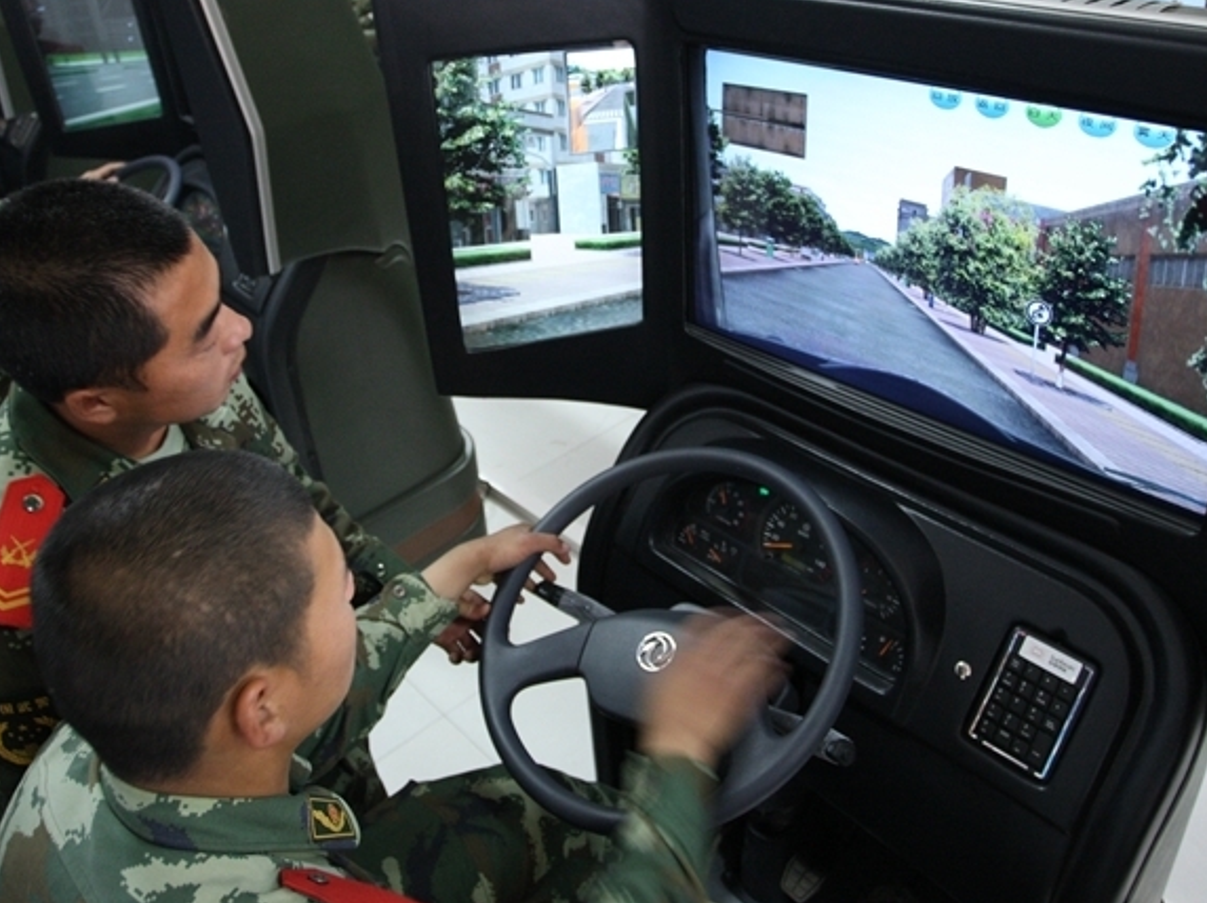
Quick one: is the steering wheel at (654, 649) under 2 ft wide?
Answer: yes
